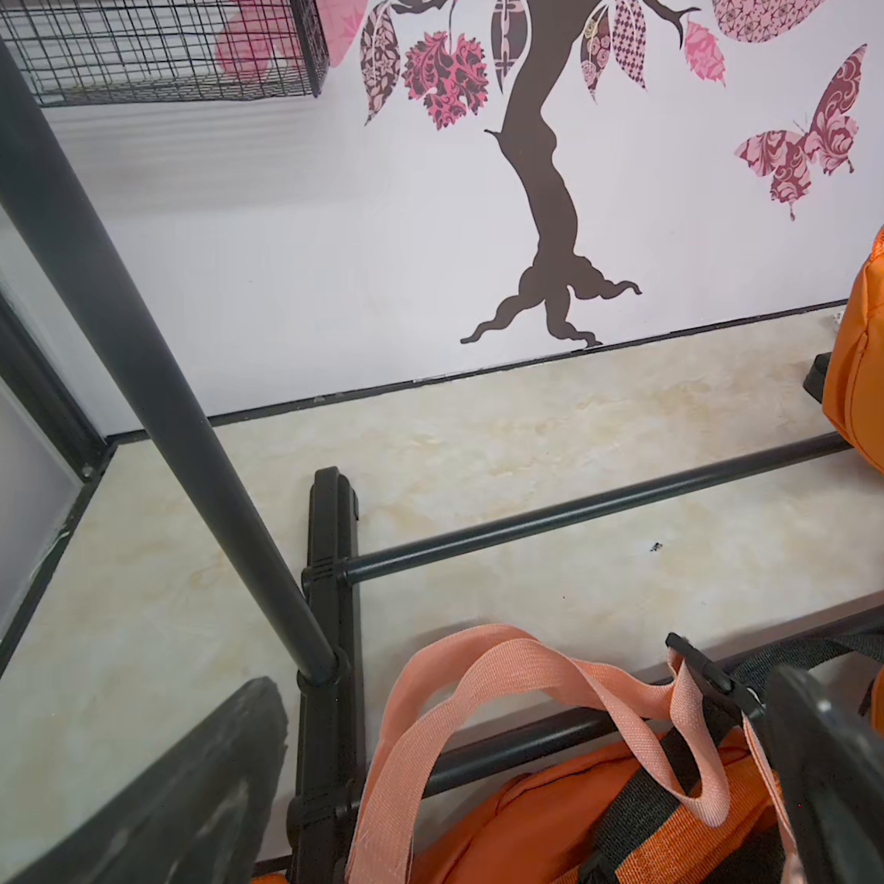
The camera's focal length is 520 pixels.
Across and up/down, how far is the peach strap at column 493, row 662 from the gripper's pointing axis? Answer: left 0.014 meters / down 0.178 meters
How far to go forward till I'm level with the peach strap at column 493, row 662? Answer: 0.155 meters
